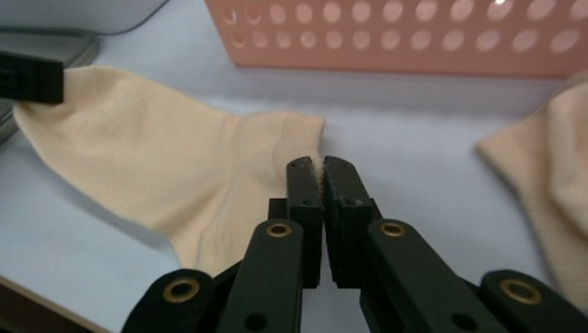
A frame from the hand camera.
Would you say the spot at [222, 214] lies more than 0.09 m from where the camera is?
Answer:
Yes.
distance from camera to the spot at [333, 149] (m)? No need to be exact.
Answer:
0.15 m.
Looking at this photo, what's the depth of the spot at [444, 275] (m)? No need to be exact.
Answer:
0.06 m.
